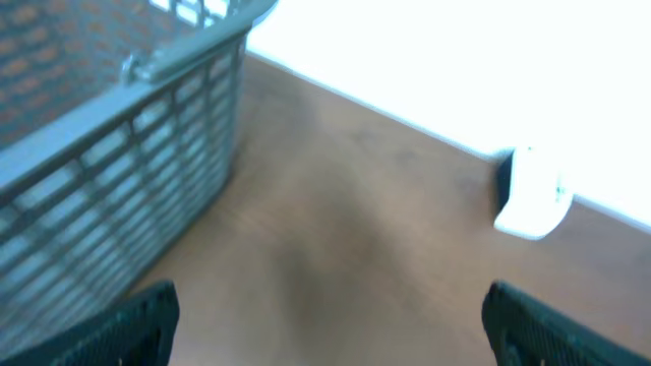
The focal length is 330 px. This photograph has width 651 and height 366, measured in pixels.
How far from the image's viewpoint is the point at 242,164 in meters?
0.492

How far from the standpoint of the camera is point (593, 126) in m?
0.519

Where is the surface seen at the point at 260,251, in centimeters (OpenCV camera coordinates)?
(-8.6, 8.7, 42.0)

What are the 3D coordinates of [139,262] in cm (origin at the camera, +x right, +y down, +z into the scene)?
(-18.5, 7.8, 32.2)

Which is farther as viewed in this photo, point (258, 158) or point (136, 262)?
point (258, 158)

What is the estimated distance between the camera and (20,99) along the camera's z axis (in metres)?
0.362

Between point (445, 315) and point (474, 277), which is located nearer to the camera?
point (445, 315)

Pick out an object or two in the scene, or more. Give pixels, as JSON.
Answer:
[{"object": "grey mesh basket", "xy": [102, 132]}]

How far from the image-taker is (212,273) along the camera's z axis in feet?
1.278

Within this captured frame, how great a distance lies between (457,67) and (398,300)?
371 millimetres

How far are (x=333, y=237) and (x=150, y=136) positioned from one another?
285 mm

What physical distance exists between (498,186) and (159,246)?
1.680 ft

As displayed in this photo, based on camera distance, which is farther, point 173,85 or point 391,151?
point 391,151

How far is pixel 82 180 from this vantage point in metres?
0.187

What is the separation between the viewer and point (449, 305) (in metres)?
0.433

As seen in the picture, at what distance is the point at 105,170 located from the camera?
20.0 centimetres

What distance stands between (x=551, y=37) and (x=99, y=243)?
22.66 inches

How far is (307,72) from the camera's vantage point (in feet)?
2.092
